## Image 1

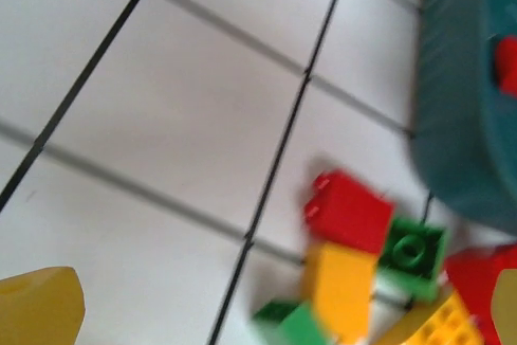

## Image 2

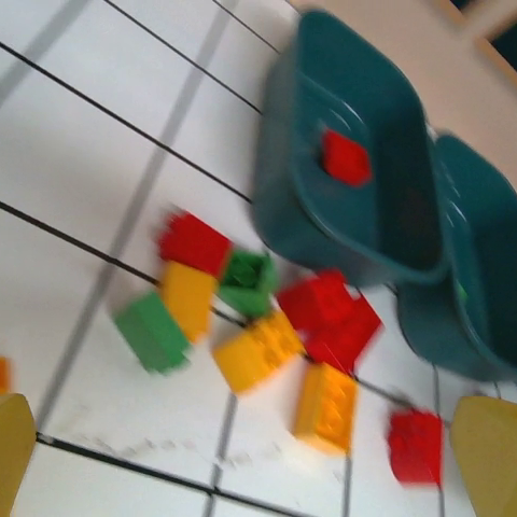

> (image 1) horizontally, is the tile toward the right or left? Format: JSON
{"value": "left"}
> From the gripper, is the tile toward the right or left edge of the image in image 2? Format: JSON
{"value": "left"}
